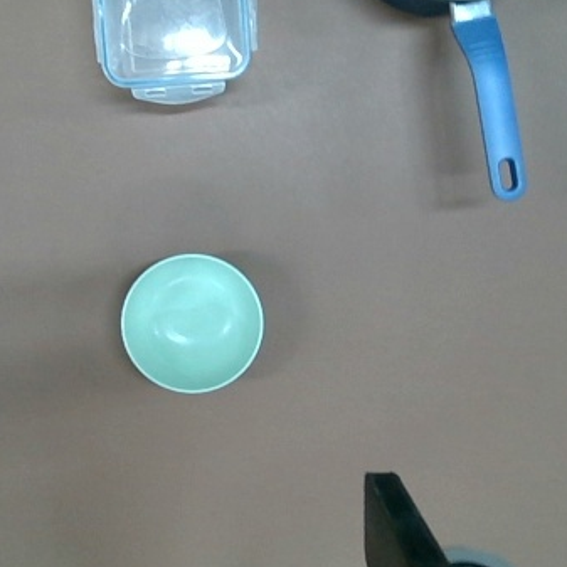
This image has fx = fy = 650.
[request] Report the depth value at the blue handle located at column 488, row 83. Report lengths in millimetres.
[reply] 547 mm
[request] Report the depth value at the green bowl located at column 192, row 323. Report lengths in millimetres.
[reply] 657 mm
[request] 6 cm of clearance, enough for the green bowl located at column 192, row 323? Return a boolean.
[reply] false
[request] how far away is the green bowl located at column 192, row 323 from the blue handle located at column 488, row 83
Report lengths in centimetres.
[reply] 35 cm
